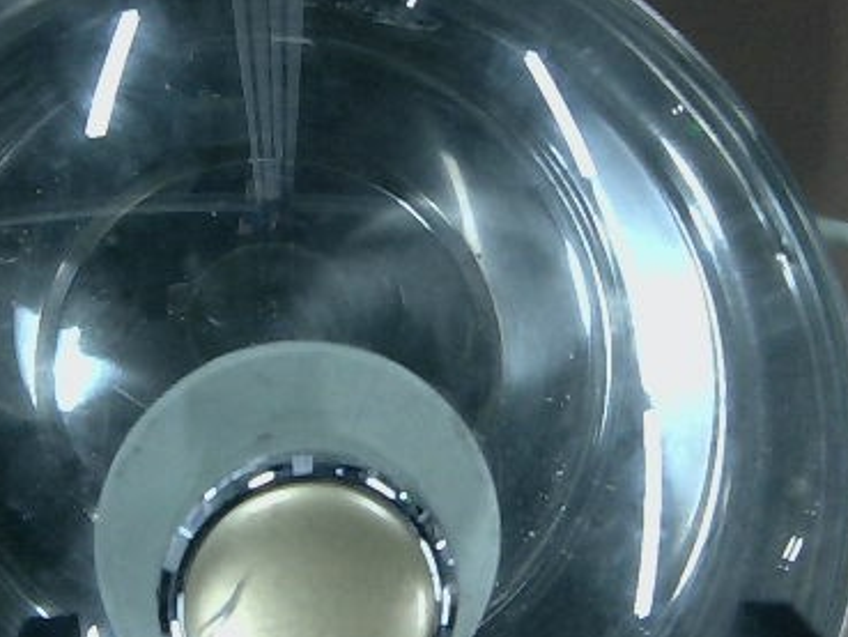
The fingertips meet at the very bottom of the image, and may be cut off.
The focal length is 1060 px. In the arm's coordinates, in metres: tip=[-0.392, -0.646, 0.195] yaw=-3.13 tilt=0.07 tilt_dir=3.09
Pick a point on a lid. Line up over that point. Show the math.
Lid: at (329, 408)
Going straight down, the gripper lands at: (401, 633)
Offset right in the picture ≈ -0.009 m
Offset up in the picture ≈ 0.030 m
Picture right, in the arm's axes = (cos(yaw), sin(yaw)) = (cos(-3.13), sin(-3.13)) = (-1.000, -0.012)
Picture up, in the arm's axes = (-sin(yaw), cos(yaw)) = (0.012, -1.000)
Move = offset right × picture right + offset up × picture up = -0.009 × (-1.000, -0.012) + 0.030 × (0.012, -1.000) = (0.009, -0.030) m
New position = tip + move = (-0.392, -0.646) + (0.009, -0.030) = (-0.383, -0.676) m
Distance to move = √(0.009² + (-0.030)²) = 0.031 m
Lined up to begin with (within 0.02 m)? 0.031 ≥ 0.02, so no
